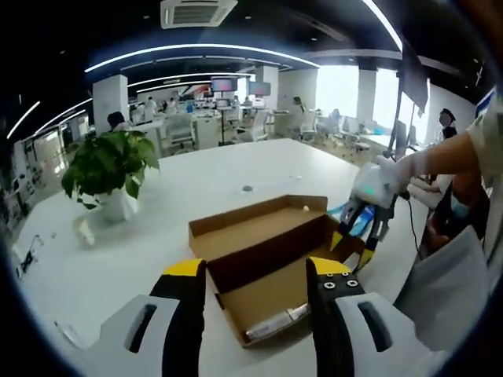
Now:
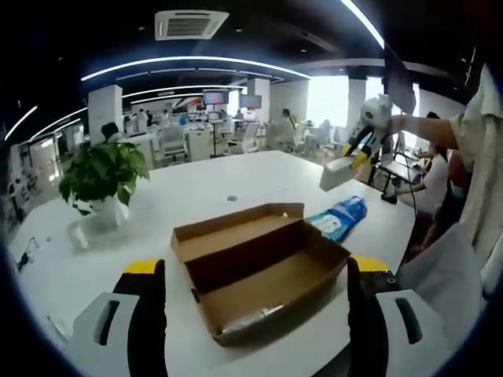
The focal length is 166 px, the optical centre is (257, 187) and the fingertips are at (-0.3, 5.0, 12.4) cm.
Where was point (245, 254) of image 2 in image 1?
[269, 250]
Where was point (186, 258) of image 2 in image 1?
[205, 254]
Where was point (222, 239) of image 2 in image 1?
[242, 233]
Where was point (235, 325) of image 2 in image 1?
[260, 328]
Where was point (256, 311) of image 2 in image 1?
[282, 313]
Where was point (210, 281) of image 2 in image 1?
[230, 280]
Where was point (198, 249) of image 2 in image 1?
[216, 244]
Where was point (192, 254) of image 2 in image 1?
[211, 251]
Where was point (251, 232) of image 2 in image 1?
[273, 226]
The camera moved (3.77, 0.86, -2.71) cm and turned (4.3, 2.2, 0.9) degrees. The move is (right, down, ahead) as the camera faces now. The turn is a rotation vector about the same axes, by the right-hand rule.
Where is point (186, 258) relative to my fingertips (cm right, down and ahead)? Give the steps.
In image 1: (205, 254)
Lens distortion: too large to triangulate
Depth by eye ≈ 27.0 cm
Right of the camera ≈ -13.3 cm
Down from the camera ≈ 13.2 cm
From the fingertips = (right, down, depth) - fingertips = (-13.3, 13.2, 27.0) - (-0.3, 5.0, 12.4) = (-13.0, 8.2, 14.6) cm
Would the fingertips close on that exact spot? no
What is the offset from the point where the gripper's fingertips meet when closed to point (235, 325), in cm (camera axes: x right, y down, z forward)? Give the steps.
In image 1: (260, 328)
Lens distortion: too large to triangulate
Depth by eye ≈ 20.2 cm
Right of the camera ≈ -3.7 cm
Down from the camera ≈ 22.9 cm
From the fingertips = (right, down, depth) - fingertips = (-3.7, 22.9, 20.2) - (-0.3, 5.0, 12.4) = (-3.4, 17.9, 7.8) cm
Would the fingertips close on that exact spot? no
